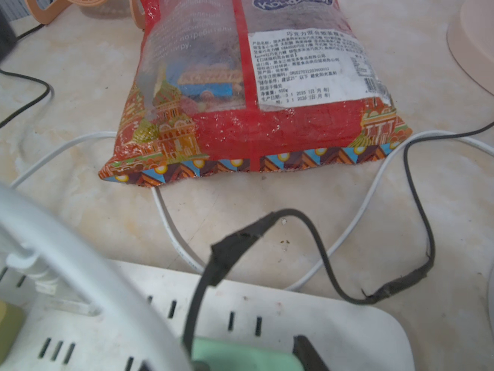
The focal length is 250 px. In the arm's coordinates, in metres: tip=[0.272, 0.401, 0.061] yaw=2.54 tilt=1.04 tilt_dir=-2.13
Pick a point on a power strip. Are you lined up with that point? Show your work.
Power strip: at (71, 355)
Where the gripper would land if lowered straight down: (238, 339)
Offset right in the picture ≈ -0.069 m
Offset up in the picture ≈ -0.006 m
Picture right, in the arm's axes = (cos(yaw), sin(yaw)) = (cos(2.54), sin(2.54)) = (-0.824, 0.566)
Picture up, in the arm's axes = (-sin(yaw), cos(yaw)) = (-0.566, -0.824)
Move = offset right · picture right + offset up · picture up = -0.069 · (-0.824, 0.566) + (-0.006) · (-0.566, -0.824) = (0.060, -0.034) m
Goal = tip + move = (0.272, 0.401) + (0.060, -0.034) = (0.332, 0.367) m
Length of the move = √(0.060² + (-0.034)²) = 0.069 m
Lined up (within 0.02 m)? 0.069 ≥ 0.02, so no
